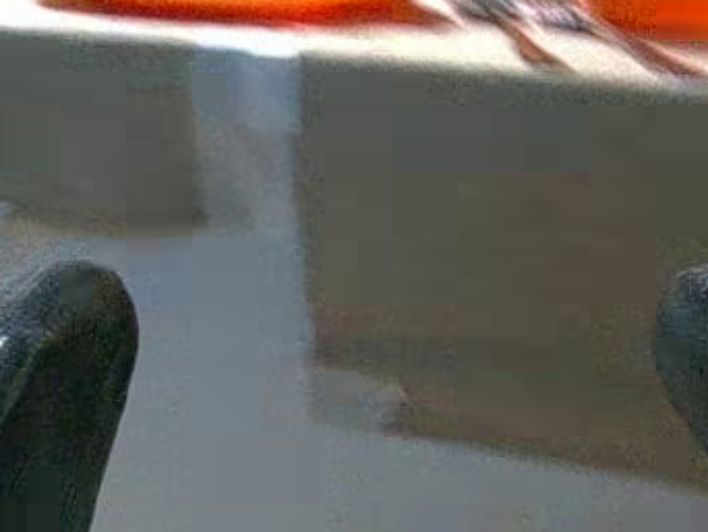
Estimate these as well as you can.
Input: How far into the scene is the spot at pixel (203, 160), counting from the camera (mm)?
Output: Approx. 358 millimeters.
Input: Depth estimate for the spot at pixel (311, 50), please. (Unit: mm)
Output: Approx. 335 millimeters.
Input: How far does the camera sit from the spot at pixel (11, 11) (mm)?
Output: Approx. 365 millimeters.
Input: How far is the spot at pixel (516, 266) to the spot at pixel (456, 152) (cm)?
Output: Approx. 5.4 centimeters.
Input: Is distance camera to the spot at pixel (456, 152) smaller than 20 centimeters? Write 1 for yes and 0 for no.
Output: 0
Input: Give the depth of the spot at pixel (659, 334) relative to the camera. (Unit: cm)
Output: Approx. 10.8 centimeters.
